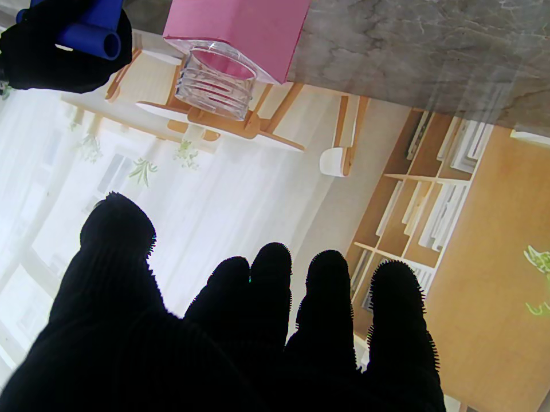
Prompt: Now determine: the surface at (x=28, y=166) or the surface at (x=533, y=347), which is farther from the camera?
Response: The surface at (x=28, y=166)

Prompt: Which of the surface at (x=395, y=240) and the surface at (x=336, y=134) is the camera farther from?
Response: The surface at (x=336, y=134)

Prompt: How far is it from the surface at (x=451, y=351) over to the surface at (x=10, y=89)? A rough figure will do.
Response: 1.13 m

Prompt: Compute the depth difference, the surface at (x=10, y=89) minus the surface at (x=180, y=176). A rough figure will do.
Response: 0.20 m

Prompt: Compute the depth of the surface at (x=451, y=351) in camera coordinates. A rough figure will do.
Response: 0.40 m

